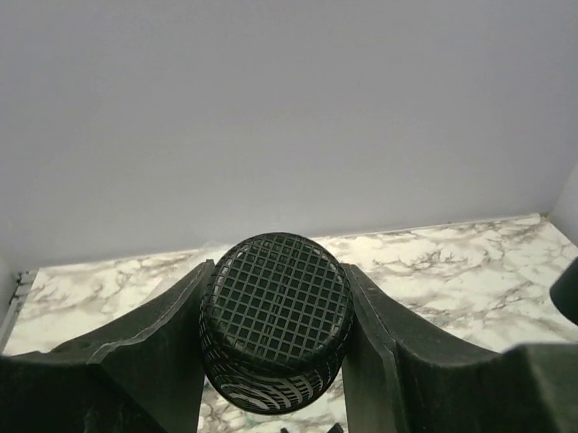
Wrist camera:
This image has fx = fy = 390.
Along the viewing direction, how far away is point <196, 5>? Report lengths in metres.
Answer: 0.541 metres
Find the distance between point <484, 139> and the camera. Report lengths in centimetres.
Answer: 76.9 centimetres
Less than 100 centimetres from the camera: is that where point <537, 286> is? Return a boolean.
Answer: True
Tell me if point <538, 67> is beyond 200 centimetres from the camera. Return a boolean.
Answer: False
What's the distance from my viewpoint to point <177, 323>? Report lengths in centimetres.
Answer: 9.4 centimetres
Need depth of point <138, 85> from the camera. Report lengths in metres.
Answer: 0.592 metres
